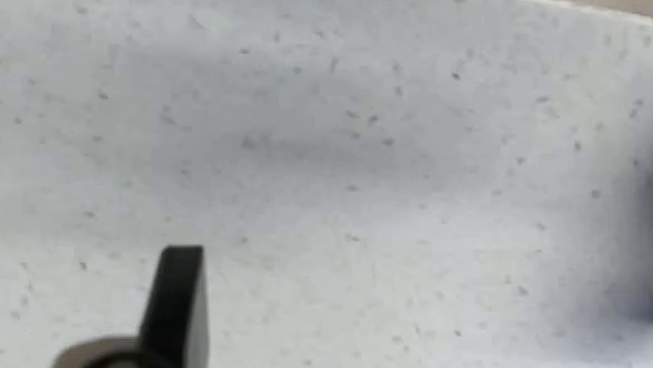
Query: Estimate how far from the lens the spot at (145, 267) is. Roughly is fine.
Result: Around 10 in
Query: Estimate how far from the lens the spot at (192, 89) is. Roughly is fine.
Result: Around 9 in
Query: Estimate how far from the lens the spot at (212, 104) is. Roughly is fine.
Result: Around 9 in
